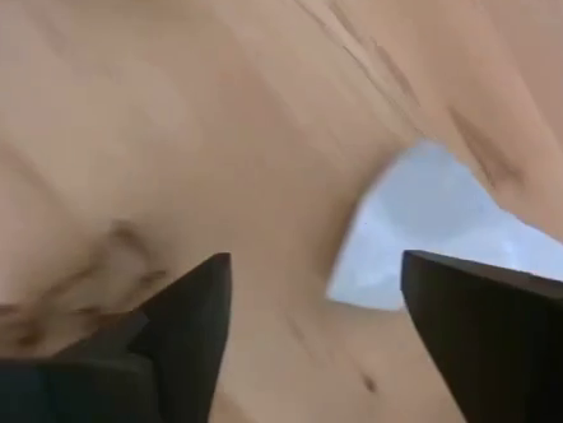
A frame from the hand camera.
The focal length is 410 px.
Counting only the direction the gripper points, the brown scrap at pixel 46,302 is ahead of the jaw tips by 0.034 m.
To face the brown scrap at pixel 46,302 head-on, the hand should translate 0.097 m to the left and 0.036 m down.
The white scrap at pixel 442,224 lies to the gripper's right.
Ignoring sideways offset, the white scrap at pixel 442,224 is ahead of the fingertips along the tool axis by 0.055 m.
